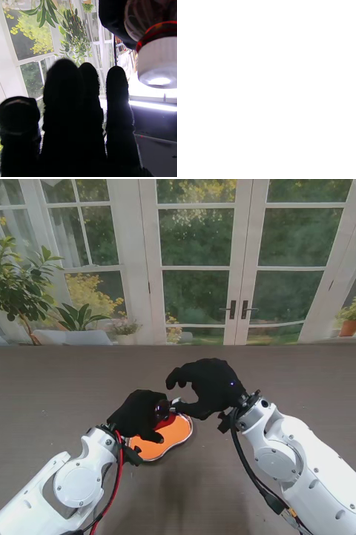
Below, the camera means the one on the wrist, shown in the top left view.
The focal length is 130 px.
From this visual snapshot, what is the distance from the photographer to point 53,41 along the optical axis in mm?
622

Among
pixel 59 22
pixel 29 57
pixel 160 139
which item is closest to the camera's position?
pixel 29 57

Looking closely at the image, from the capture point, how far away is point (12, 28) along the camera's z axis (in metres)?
0.45

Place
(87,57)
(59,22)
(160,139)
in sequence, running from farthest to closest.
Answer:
(160,139), (87,57), (59,22)

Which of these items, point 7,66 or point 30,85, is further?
point 30,85

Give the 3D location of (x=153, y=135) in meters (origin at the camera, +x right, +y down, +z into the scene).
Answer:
(1.060, 0.770, 2.304)

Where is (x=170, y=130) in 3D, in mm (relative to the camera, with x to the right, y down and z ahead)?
(1341, 690, 2321)

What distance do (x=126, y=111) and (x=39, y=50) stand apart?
1.779ft

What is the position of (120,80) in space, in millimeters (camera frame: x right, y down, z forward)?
(27, -7, 116)

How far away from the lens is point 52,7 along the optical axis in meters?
0.59

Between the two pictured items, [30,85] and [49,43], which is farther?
[49,43]

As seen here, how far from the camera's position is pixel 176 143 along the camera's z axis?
83.43 inches

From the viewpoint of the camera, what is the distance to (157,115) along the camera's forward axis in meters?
2.58

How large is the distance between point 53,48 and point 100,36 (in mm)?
606

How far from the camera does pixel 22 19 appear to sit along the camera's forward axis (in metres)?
0.47

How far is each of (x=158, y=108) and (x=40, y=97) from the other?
8.012 feet

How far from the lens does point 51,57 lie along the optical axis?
62.6 cm

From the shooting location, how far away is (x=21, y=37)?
0.48m

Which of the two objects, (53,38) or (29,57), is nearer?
(29,57)

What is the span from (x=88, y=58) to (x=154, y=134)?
6.526 feet

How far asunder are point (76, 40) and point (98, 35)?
1.217 feet

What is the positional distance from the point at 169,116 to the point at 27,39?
2718 millimetres

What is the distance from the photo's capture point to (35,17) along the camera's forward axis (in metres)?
0.52
